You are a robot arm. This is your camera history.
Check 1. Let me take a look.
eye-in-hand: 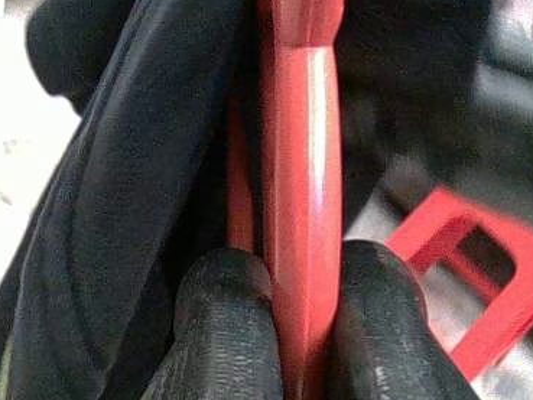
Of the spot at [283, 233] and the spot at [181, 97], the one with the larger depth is the spot at [181, 97].
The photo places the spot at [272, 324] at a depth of 2.9 in.
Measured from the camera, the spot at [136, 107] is 3.9 in away.
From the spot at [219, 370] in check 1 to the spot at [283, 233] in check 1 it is 0.8 in.
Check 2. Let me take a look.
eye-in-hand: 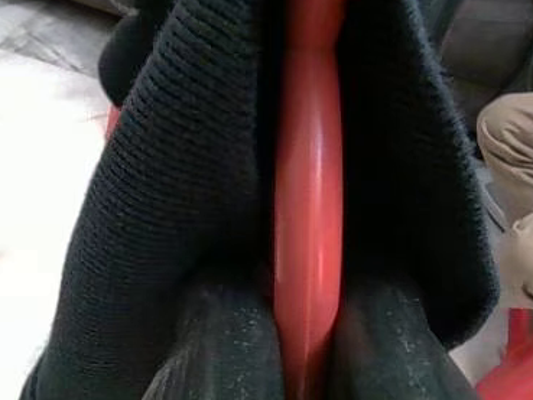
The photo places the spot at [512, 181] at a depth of 36.6 in.
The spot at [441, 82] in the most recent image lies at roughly 2.8 in from the camera.
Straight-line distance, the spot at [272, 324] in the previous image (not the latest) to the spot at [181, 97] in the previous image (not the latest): 1.7 in.
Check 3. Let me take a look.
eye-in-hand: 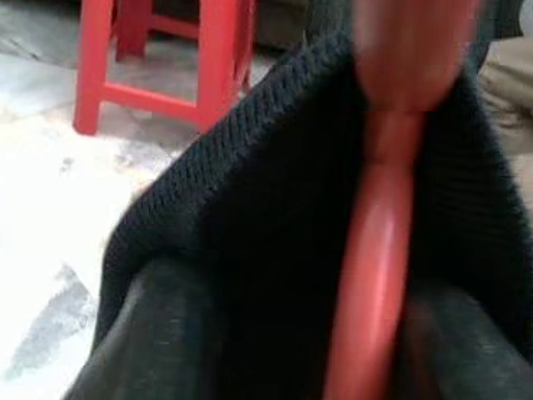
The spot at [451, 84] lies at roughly 2.7 in from the camera.
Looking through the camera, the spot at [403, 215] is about 3.0 in away.
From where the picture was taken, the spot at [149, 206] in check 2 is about 3.1 in away.
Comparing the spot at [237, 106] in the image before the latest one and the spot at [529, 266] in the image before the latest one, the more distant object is the spot at [529, 266] in the image before the latest one.
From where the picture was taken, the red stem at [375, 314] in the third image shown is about 2.9 in away.
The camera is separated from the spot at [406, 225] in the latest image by 3.1 in.
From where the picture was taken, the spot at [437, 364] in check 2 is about 2.5 in away.
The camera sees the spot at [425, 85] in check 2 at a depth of 2.8 in.
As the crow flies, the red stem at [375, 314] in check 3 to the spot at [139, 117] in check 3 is 48.1 in.
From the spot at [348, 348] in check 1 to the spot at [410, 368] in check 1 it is 0.3 in.
